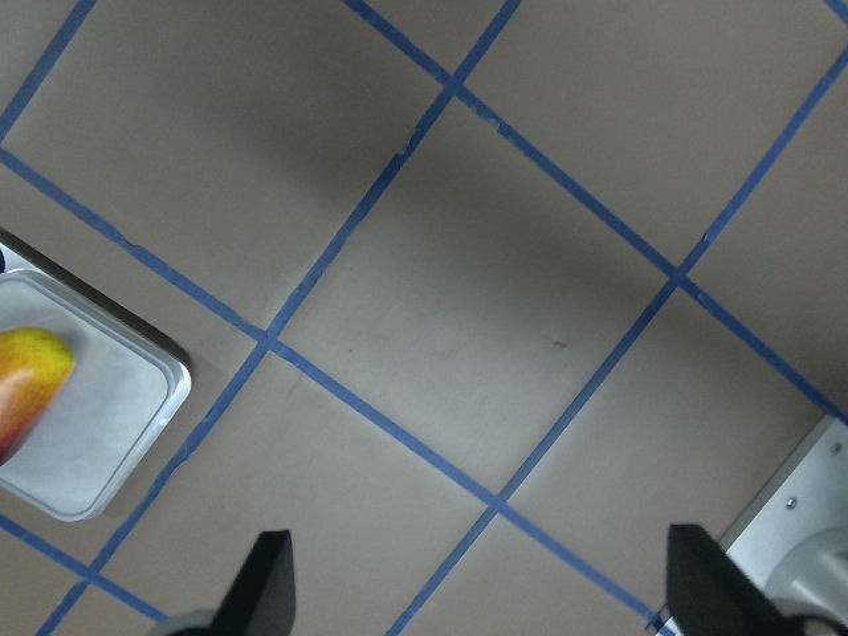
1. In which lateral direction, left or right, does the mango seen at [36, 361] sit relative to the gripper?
left
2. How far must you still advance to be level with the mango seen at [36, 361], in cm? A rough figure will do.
23 centimeters
